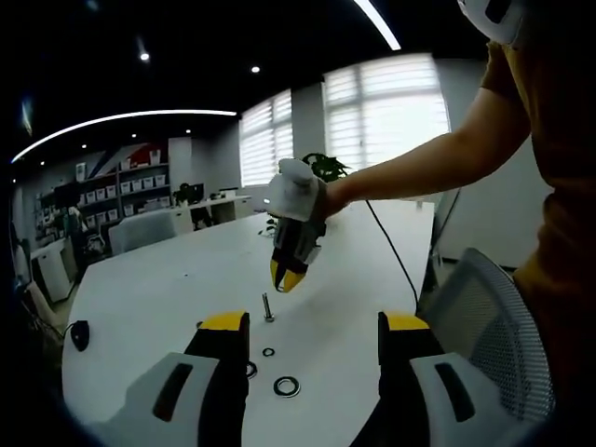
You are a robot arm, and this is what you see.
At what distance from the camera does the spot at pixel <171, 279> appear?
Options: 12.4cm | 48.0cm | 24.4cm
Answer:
48.0cm
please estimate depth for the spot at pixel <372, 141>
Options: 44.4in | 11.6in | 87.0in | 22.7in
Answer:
87.0in
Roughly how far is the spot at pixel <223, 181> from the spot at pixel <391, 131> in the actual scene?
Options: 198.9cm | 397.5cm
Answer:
397.5cm
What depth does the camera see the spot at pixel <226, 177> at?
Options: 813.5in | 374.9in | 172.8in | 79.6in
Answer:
172.8in
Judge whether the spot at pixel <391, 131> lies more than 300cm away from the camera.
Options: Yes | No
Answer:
No
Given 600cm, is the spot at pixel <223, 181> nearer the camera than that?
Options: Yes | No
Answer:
Yes
